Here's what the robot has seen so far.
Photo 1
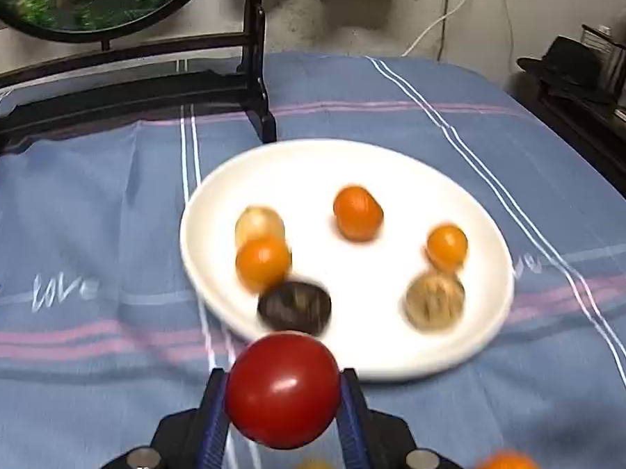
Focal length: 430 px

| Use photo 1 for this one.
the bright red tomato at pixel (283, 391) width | 30mm. |
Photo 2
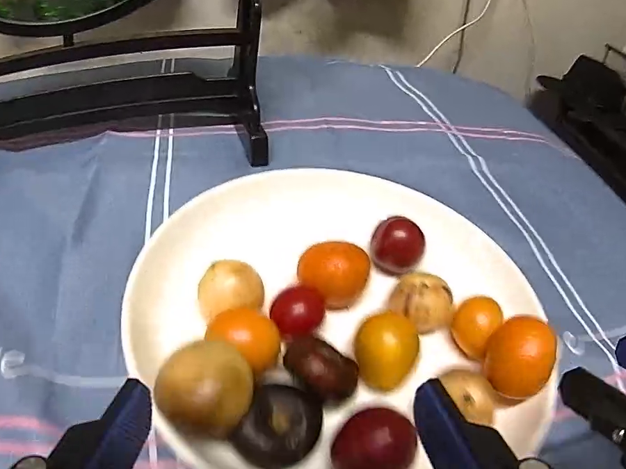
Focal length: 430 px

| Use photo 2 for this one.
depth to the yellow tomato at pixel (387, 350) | 209mm. |
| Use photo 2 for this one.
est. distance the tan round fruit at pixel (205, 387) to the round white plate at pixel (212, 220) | 144mm. |
